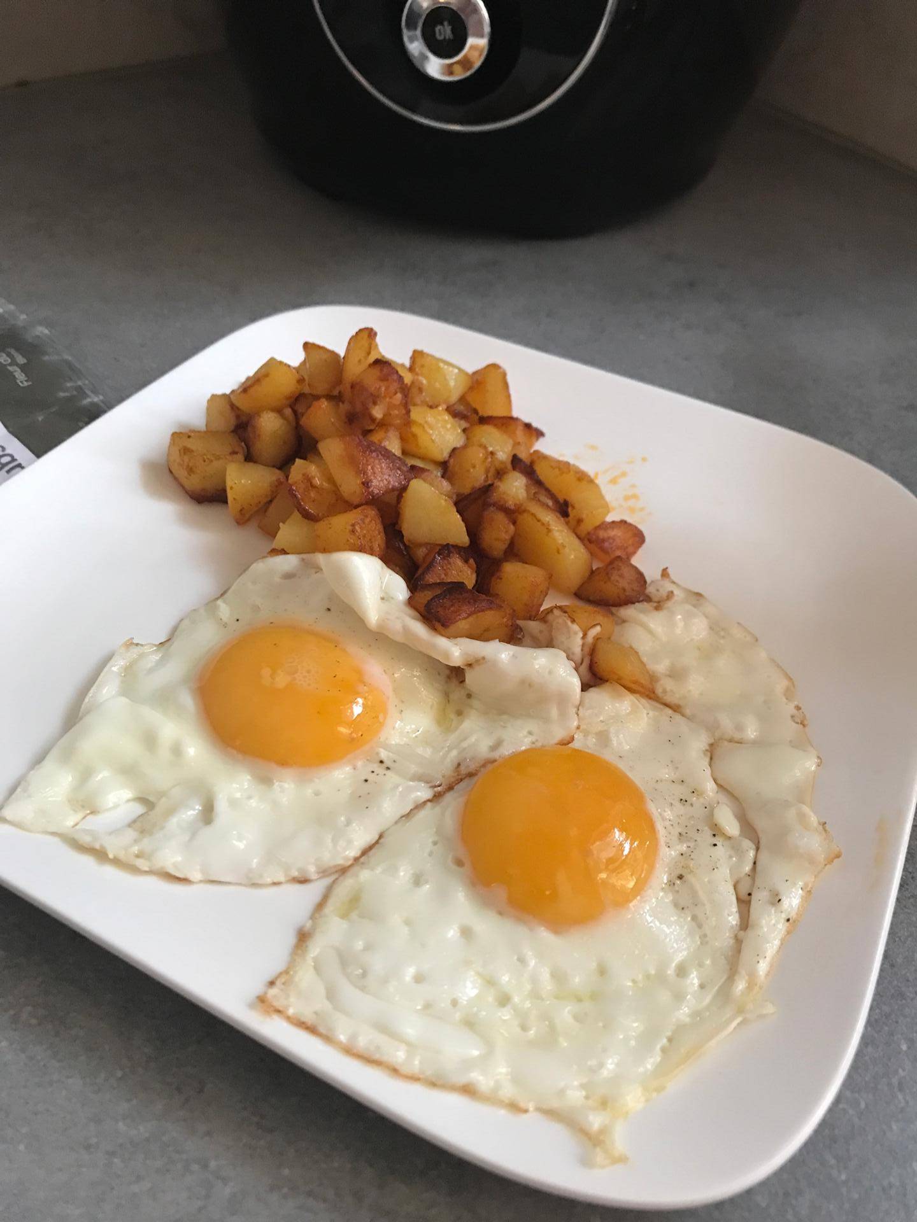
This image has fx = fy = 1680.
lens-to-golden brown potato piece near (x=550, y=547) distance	41.1 centimetres
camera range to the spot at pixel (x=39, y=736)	36.4 centimetres
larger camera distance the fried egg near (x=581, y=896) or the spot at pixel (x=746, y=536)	the spot at pixel (x=746, y=536)
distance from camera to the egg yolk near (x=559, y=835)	35.1 centimetres
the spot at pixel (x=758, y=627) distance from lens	40.7 centimetres
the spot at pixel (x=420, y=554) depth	40.6 centimetres
